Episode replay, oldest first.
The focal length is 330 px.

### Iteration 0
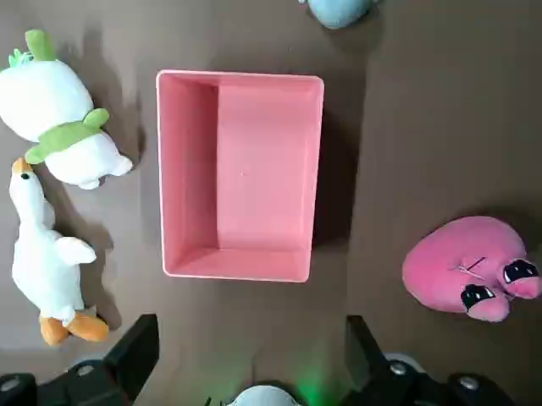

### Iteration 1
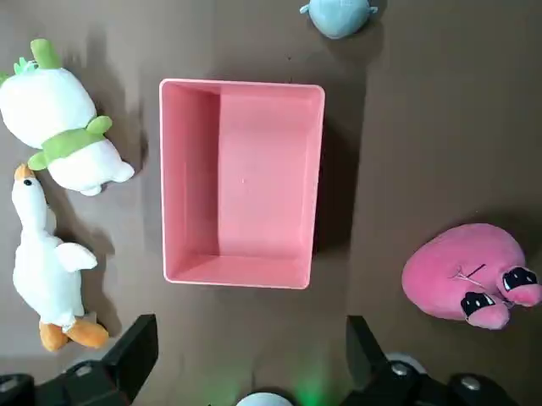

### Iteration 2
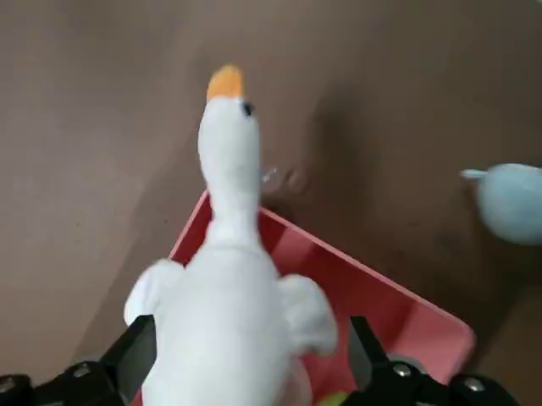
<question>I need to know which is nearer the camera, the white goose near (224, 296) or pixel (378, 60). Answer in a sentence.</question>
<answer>Of the white goose near (224, 296) and pixel (378, 60), the one in front from the camera's view is the white goose near (224, 296).</answer>
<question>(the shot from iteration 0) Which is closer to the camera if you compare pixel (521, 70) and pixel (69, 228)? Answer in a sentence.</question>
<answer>Of the two, pixel (521, 70) and pixel (69, 228), the one nearest the camera is pixel (521, 70).</answer>
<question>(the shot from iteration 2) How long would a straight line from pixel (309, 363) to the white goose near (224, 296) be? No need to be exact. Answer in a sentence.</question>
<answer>The 3D distance between pixel (309, 363) and the white goose near (224, 296) comes to 22 centimeters.</answer>
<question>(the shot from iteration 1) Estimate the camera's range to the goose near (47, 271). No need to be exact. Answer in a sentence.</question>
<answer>Along the camera's viewing axis, the goose near (47, 271) is 57 centimeters out.</answer>
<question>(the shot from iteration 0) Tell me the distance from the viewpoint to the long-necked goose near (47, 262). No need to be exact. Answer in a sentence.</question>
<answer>The long-necked goose near (47, 262) has a depth from the camera of 57 centimeters.</answer>
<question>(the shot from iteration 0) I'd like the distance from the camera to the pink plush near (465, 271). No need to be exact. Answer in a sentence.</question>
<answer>Seen from the camera, the pink plush near (465, 271) lies at a depth of 50 centimeters.</answer>
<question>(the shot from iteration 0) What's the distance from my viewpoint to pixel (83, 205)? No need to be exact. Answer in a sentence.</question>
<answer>Measured from the camera, pixel (83, 205) is 62 centimeters away.</answer>
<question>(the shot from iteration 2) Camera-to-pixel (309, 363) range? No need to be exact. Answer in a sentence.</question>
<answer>The z-distance from the camera to pixel (309, 363) is 36 centimeters.</answer>
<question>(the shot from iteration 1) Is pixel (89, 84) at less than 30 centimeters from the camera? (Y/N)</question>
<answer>N.</answer>
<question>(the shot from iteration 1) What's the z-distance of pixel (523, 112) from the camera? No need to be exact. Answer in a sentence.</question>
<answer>Pixel (523, 112) has a depth from the camera of 57 centimeters.</answer>
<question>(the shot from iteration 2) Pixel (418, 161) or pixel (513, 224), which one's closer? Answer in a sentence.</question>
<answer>Looking at pixel (513, 224) and pixel (418, 161), the camera sits closer to pixel (513, 224).</answer>
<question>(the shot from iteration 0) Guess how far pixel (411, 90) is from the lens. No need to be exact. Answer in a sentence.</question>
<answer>The depth of pixel (411, 90) is 56 centimeters.</answer>
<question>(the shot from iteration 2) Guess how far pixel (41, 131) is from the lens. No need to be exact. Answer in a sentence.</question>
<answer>The camera sees pixel (41, 131) at a depth of 39 centimeters.</answer>
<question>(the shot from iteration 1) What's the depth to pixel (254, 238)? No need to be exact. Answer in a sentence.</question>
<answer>Pixel (254, 238) is at a depth of 62 centimeters.</answer>
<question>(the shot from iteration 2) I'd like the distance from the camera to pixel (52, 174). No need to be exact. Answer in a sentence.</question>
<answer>Relative to the camera, pixel (52, 174) sits at a depth of 39 centimeters.</answer>
